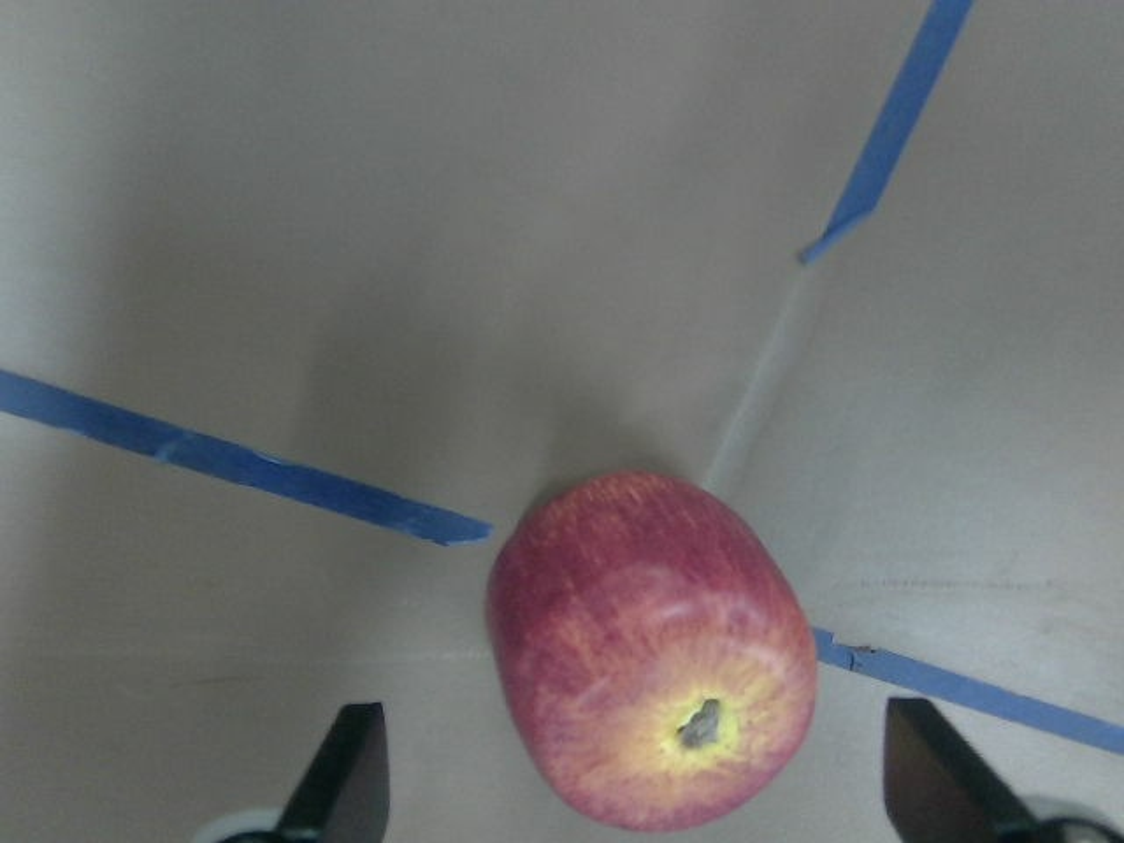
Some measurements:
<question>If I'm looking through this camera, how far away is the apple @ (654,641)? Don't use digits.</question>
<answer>Seventeen centimetres.</answer>
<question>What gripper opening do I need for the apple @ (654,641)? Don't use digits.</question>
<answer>Seven centimetres.</answer>
